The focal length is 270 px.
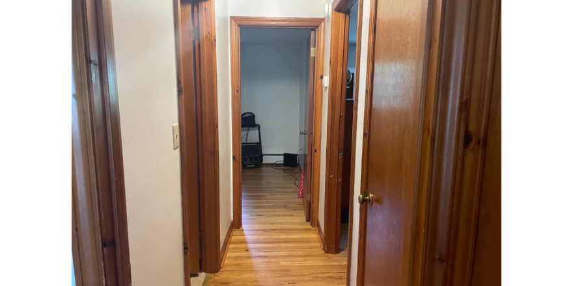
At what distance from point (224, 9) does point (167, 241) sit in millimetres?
1795

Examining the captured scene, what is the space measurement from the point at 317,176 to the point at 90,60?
7.17ft

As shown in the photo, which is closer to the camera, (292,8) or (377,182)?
(377,182)

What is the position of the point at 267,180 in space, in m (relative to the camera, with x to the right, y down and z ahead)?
(-0.29, 0.57, 4.19)

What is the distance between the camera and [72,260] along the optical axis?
600 millimetres

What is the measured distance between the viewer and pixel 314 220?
8.71 ft

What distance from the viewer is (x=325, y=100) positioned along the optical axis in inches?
90.5

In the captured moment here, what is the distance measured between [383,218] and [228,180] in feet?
5.58

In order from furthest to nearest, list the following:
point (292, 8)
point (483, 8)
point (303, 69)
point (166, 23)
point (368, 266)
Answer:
point (303, 69) > point (292, 8) > point (368, 266) > point (166, 23) > point (483, 8)

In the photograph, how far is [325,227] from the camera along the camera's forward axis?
7.47ft

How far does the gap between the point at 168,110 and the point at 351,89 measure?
198 centimetres

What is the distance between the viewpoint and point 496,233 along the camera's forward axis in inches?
21.3

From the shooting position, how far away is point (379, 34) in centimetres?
105

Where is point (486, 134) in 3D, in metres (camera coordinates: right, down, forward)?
(0.37, -0.02, 0.51)

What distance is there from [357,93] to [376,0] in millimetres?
426

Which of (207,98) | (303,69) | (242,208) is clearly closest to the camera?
(207,98)

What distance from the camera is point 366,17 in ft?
4.08

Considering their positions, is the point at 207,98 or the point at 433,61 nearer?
the point at 433,61

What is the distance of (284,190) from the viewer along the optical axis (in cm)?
375

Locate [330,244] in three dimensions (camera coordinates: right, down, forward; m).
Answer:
(0.36, 0.83, 2.24)

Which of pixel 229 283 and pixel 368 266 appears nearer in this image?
pixel 368 266

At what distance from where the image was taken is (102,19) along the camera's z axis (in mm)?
577

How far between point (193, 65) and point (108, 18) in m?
1.15
